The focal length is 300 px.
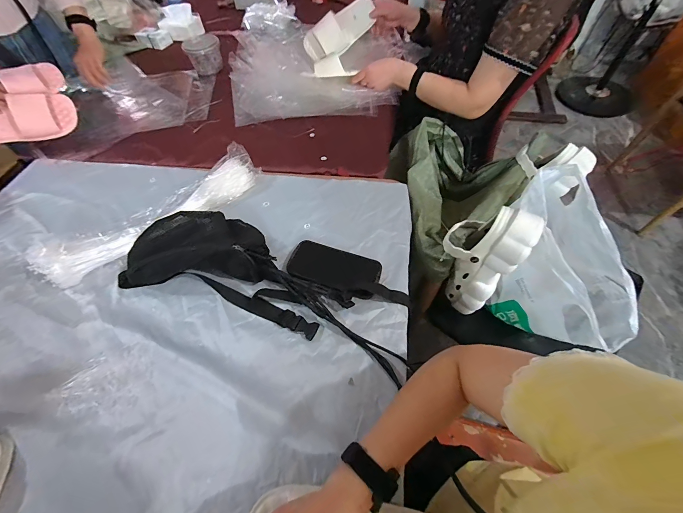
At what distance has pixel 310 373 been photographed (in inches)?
17.92

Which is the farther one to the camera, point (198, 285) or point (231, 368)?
point (198, 285)

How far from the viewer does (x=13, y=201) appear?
70.7 cm

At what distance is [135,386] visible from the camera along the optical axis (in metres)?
0.45

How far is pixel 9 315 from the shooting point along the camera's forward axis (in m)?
0.53

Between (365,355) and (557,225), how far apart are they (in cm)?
53.2

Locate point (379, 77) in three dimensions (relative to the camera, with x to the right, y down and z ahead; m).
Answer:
(0.107, -0.499, 0.849)

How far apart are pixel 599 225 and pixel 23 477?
98.3 centimetres

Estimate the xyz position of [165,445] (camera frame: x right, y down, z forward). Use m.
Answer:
(-0.235, 0.252, 0.407)

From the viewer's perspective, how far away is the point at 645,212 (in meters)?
1.38

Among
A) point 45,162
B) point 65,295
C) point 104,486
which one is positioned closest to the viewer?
point 104,486

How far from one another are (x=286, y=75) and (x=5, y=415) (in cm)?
86.7

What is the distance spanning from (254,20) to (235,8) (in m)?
0.40

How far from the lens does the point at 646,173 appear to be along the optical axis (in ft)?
5.24

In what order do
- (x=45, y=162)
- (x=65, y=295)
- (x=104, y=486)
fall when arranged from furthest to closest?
(x=45, y=162) > (x=65, y=295) > (x=104, y=486)

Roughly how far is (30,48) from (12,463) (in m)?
1.01

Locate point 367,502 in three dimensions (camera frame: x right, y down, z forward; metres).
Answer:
(0.025, 0.238, 0.295)

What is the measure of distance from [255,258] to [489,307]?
0.56 m

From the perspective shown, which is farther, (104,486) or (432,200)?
(432,200)

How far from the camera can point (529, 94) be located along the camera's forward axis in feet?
6.95

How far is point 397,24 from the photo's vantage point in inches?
38.31

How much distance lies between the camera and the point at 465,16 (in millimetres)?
736

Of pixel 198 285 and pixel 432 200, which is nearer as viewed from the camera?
pixel 198 285
